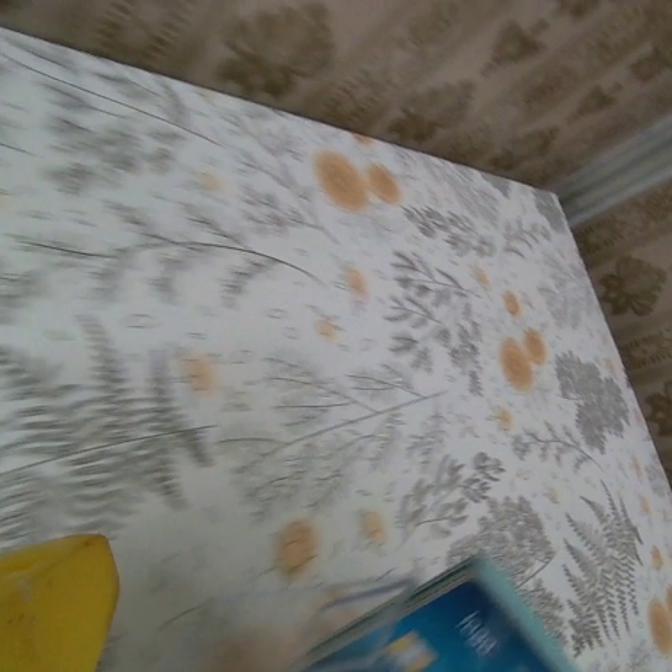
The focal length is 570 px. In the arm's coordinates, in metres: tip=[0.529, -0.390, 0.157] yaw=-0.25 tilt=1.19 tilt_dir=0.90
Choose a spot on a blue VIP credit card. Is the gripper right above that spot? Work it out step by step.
Blue VIP credit card: pixel (466, 639)
Spot straight below the gripper: (94, 625)
Offset right in the image ≈ 0.050 m
Offset up in the image ≈ -0.008 m
Image right, in the arm's axes = (cos(yaw), sin(yaw)) = (cos(-0.25), sin(-0.25)) = (0.969, -0.247)
Image up, in the arm's axes = (-sin(yaw), cos(yaw)) = (0.247, 0.969)
Move = offset right · image right + offset up · image up = 0.050 · (0.969, -0.247) + (-0.008) · (0.247, 0.969) = (0.046, -0.020) m
New position = tip + move = (0.529, -0.390) + (0.046, -0.020) = (0.575, -0.410) m
Distance to move = √(0.046² + (-0.020)²) = 0.050 m
Lined up (within 0.02 m)? 0.050 ≥ 0.02, so no
